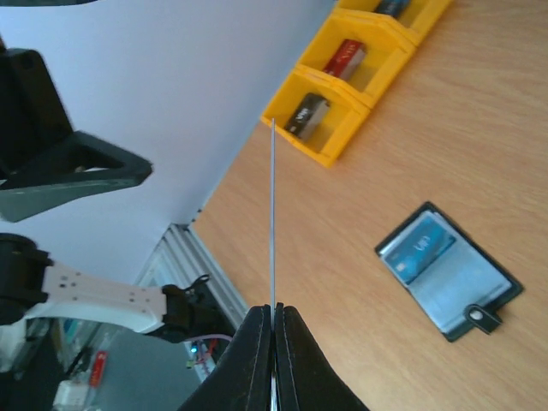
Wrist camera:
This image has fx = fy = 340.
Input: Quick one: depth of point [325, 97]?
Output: 63.6cm
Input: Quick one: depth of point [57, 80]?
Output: 60.8cm
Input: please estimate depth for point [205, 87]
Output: 76.3cm
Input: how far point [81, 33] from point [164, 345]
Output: 64.5cm
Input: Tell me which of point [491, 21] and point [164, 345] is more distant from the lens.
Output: point [164, 345]
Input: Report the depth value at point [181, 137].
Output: 79.1cm
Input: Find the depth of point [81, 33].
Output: 59.4cm
